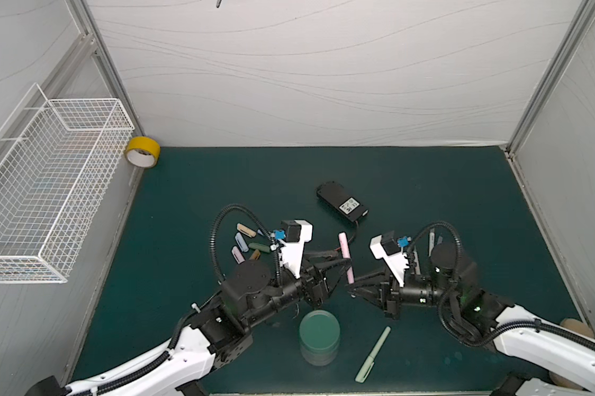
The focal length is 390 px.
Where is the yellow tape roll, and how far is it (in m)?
(141, 150), 1.180 m
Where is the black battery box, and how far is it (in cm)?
(339, 198), 109.8 cm
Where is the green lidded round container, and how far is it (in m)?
(319, 329), 0.769 m
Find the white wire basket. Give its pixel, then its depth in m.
(26, 209), 0.696 m
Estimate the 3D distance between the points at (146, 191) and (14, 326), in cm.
51.7
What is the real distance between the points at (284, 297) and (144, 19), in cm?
76.1
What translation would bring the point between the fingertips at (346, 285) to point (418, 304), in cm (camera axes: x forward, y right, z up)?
-5.8, 12.2, -1.8
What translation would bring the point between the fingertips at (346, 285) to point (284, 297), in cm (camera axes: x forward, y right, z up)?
-10.0, -11.1, 0.6
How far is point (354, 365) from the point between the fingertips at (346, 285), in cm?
20.9
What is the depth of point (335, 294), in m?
0.669
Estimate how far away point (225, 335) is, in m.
0.583
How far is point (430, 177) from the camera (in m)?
1.200
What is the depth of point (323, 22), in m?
0.941
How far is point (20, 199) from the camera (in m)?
0.696
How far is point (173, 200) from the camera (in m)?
1.132
